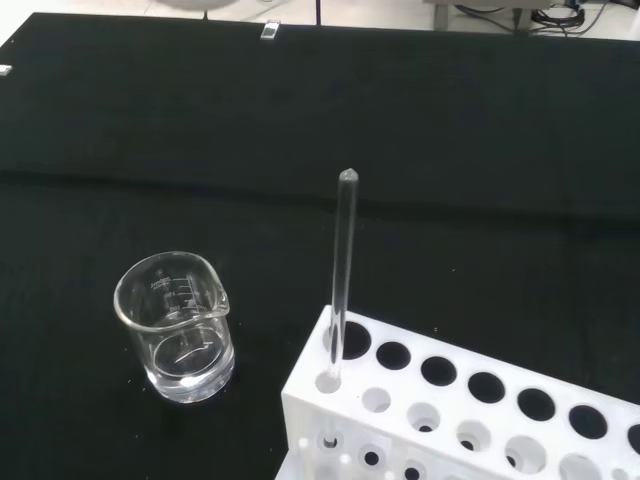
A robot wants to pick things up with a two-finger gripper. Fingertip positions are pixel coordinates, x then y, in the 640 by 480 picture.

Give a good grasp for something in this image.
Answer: [[109, 338], [237, 292]]

